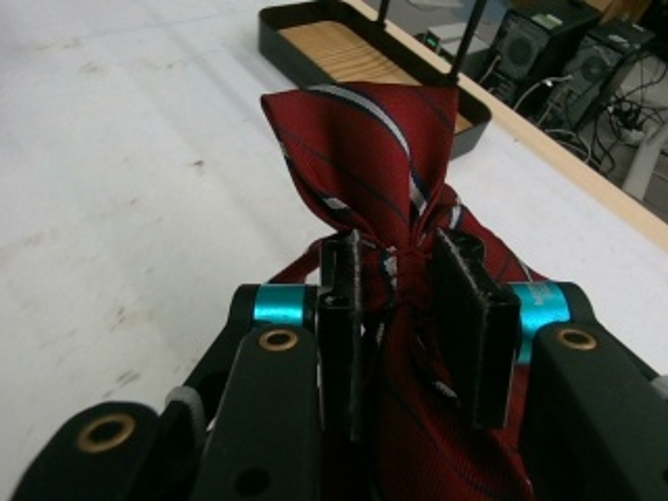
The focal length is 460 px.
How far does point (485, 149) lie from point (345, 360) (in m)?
0.329

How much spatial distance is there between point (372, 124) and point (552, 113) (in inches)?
69.25

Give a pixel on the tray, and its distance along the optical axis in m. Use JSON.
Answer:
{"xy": [326, 42], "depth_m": 0.408}

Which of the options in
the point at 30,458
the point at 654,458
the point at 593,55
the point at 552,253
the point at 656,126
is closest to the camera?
the point at 654,458

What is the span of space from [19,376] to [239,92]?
245 mm

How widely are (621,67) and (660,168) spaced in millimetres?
482

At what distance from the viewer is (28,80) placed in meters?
0.320

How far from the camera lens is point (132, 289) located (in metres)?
0.234

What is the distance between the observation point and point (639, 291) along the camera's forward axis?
0.299m

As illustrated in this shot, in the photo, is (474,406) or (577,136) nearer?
(474,406)

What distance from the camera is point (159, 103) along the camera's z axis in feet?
1.082

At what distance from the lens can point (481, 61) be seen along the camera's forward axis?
1639 mm

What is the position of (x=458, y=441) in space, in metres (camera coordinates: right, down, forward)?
(0.025, 0.039, 0.090)

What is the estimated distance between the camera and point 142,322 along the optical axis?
0.224 metres

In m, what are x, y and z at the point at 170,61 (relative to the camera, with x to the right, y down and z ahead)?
(-0.130, -0.151, 0.365)

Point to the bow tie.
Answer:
[372,157]

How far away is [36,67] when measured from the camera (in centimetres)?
33.0

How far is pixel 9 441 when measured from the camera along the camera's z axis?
18.3 centimetres

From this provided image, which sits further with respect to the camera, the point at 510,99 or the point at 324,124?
the point at 510,99
